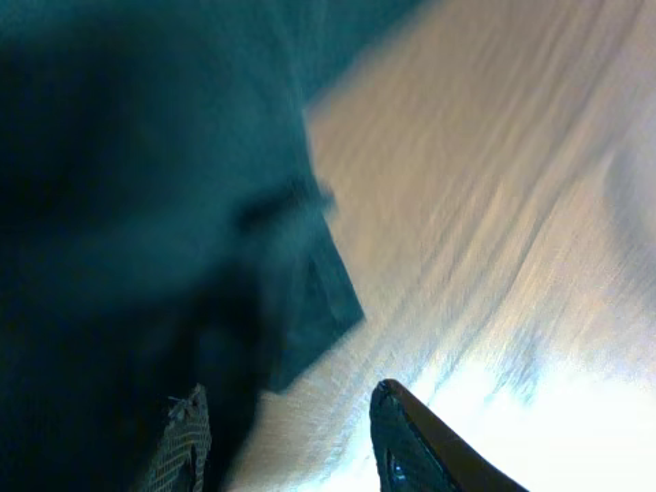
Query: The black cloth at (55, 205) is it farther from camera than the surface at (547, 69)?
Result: no
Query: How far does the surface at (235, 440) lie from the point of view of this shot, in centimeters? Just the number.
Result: 14.2
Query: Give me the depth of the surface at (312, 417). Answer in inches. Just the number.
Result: 5.8
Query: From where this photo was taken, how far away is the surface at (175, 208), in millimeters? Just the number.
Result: 146
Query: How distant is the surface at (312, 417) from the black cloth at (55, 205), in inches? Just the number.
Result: 4.4
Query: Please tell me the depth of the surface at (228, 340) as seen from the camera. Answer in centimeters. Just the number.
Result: 14.1
